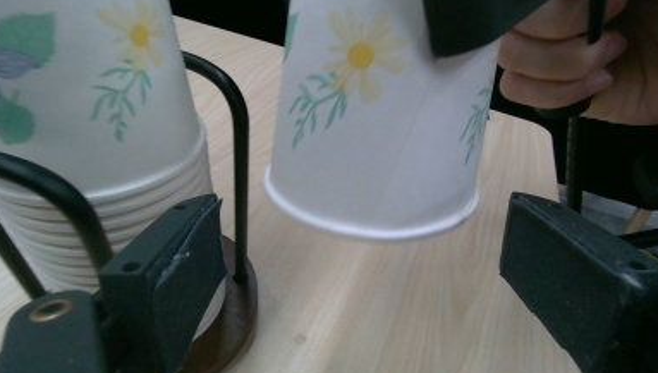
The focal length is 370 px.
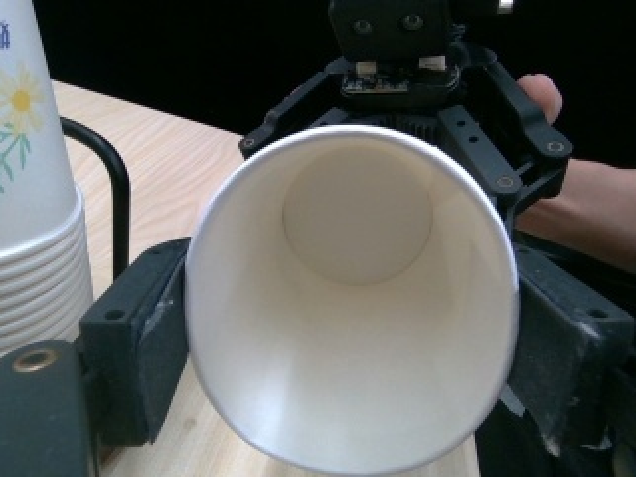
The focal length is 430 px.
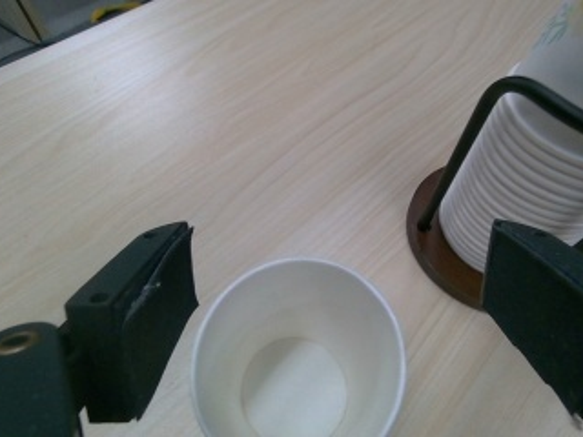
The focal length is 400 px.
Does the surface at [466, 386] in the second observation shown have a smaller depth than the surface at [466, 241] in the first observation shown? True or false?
true
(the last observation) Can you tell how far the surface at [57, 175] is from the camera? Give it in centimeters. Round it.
27 centimeters
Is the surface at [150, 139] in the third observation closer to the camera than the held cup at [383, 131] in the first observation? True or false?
false
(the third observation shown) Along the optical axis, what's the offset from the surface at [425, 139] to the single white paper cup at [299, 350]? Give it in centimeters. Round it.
-8 centimeters
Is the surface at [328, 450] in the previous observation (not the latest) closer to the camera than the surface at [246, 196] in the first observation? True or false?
true
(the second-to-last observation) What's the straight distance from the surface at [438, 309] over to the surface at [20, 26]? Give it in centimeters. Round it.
13 centimeters
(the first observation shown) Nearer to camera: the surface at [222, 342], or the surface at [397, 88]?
the surface at [397, 88]
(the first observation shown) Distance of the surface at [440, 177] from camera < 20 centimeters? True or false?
true
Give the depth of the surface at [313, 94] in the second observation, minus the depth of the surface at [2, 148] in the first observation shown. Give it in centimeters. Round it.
10 centimeters
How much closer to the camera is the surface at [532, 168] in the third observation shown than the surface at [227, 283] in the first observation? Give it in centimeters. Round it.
5 centimeters
